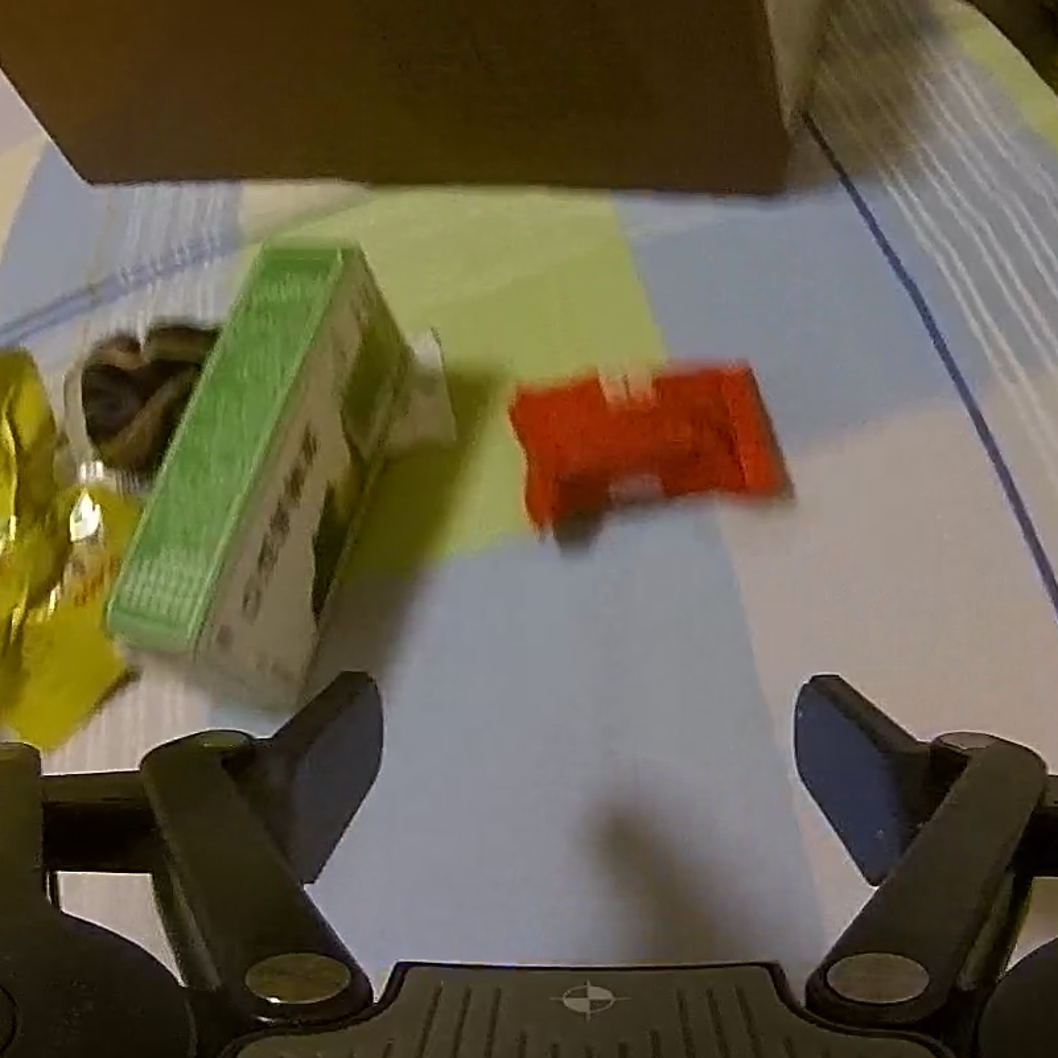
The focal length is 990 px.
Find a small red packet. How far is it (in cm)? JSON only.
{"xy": [666, 433], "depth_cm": 24.9}
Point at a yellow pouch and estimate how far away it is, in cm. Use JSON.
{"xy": [5, 554], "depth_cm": 25.5}
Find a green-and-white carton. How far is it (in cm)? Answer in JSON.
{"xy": [226, 583], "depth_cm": 21.4}
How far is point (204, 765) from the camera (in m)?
0.089
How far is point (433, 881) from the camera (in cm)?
21.7
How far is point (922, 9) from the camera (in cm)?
35.5
